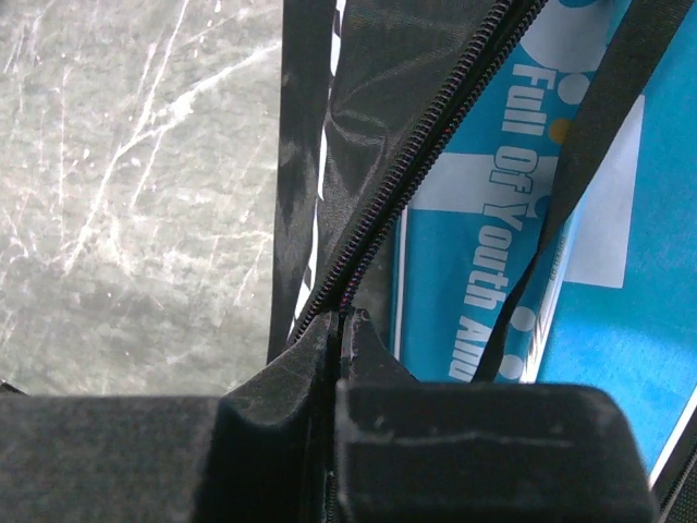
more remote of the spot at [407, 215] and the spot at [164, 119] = spot at [164, 119]
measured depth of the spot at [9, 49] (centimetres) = 36.3
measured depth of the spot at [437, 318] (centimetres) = 23.6
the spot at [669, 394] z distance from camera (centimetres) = 19.6
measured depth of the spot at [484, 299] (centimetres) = 22.6
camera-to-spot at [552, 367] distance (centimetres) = 21.3
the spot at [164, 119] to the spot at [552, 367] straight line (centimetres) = 27.3
